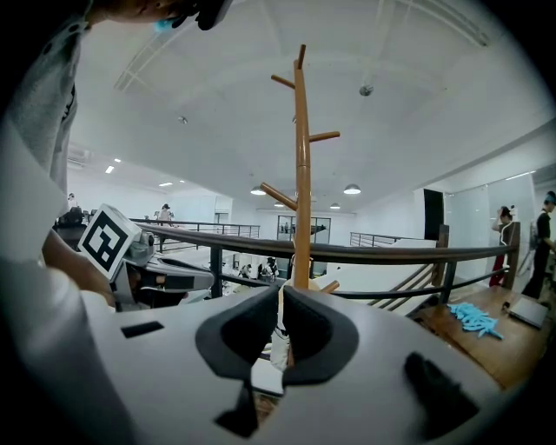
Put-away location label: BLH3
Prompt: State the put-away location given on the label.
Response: BLH3

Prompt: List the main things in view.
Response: Wooden coat rack, railing, black gripper, white table, people, ceiling lights

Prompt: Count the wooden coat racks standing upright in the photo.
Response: One

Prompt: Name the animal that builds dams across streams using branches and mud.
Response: Beaver

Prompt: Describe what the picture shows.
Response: A wide-angle view past a black gripper shows a wooden coat rack with pegs above a white surface, with a dark railing and a bright white indoor space with people behind it.

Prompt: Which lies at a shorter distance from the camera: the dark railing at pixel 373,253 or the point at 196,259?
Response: dark railing at pixel 373,253

